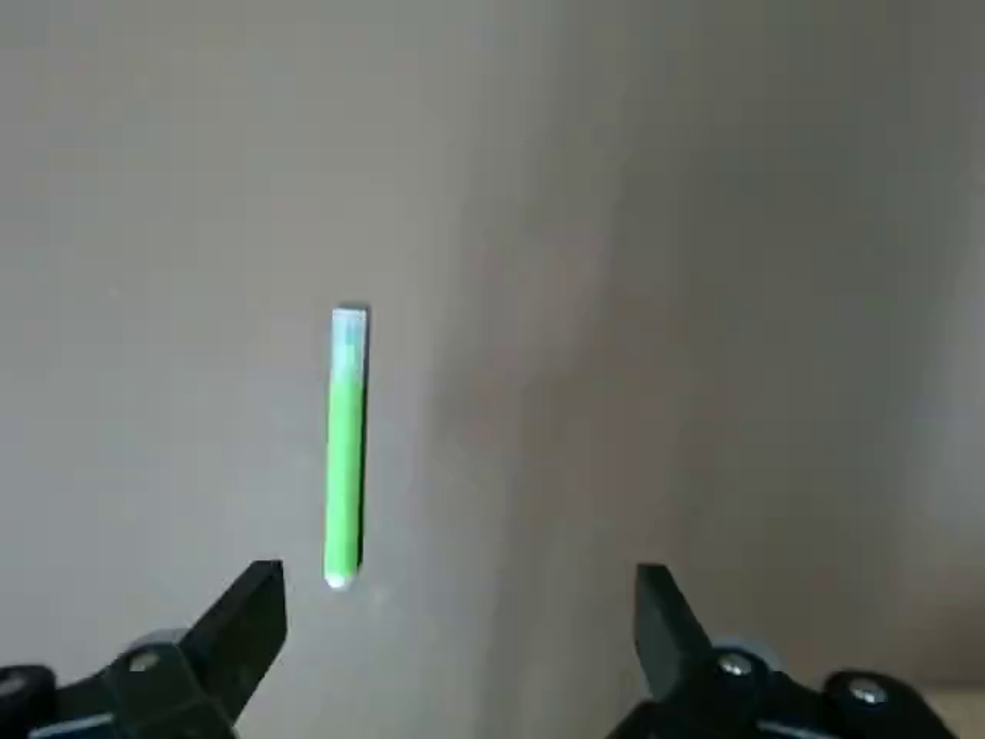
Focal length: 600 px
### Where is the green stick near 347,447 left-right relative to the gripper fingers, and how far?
0.064 m left.

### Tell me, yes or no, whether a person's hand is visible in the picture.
No, there is no person's hand in view.

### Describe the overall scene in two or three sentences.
A slim, bright green object with a pale, bluish-white end lies on a plain grey surface. Two black gripper fingers with visible screws reach in from the bottom corners, and soft shadows darken the right side of the surface.

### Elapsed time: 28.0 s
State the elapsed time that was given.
28.0 s

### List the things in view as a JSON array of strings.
["green stick-like object with a pale end", "left black gripper finger", "right black gripper finger", "grey surface"]

